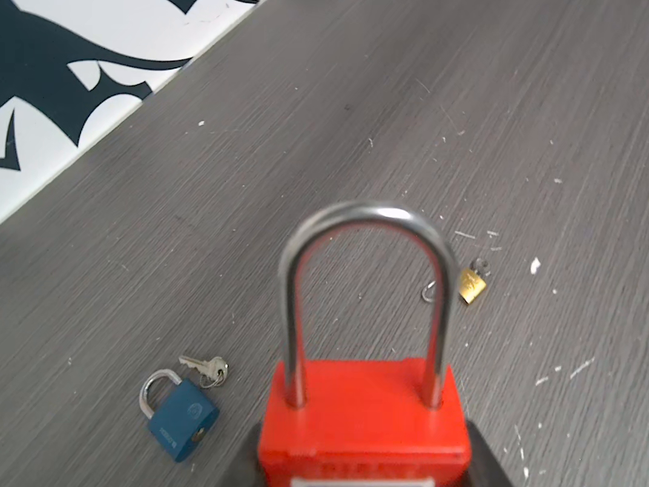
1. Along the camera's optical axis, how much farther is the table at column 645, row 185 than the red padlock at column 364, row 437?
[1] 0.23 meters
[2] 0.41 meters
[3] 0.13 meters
1
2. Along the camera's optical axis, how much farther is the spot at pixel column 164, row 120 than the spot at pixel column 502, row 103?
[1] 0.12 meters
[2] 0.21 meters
1
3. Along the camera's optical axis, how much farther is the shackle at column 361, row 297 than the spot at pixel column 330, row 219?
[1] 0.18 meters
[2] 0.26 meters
2
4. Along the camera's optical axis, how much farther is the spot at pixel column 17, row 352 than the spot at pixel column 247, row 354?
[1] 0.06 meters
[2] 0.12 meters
1
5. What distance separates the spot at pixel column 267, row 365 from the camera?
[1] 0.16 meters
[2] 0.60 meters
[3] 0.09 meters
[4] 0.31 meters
4
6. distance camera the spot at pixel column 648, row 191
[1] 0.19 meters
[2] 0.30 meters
2
